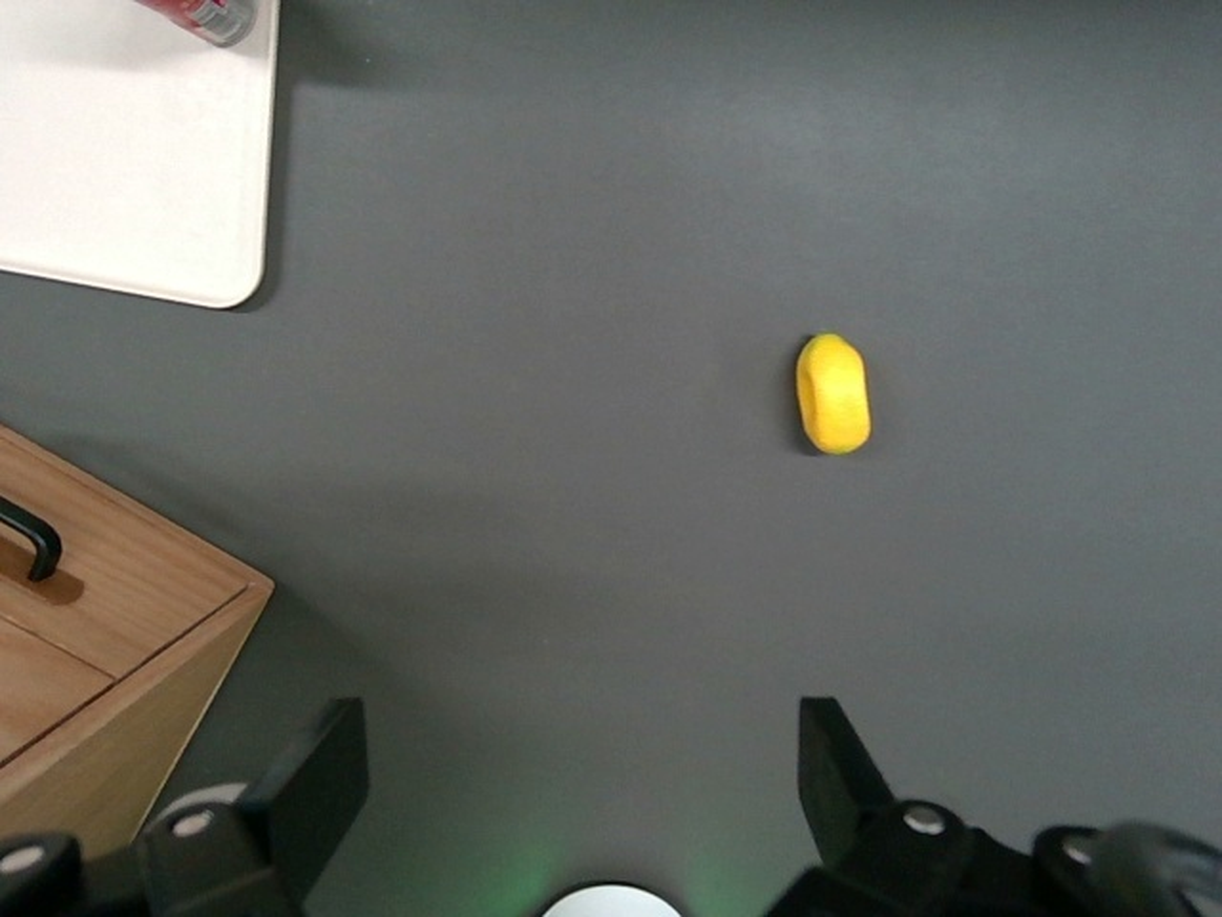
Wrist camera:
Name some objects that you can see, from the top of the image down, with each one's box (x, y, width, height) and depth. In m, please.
white tray: [0, 0, 279, 308]; 0.499 m
yellow toy: [796, 332, 75, 123]; 0.494 m
wooden drawer box: [0, 428, 273, 428]; 0.428 m

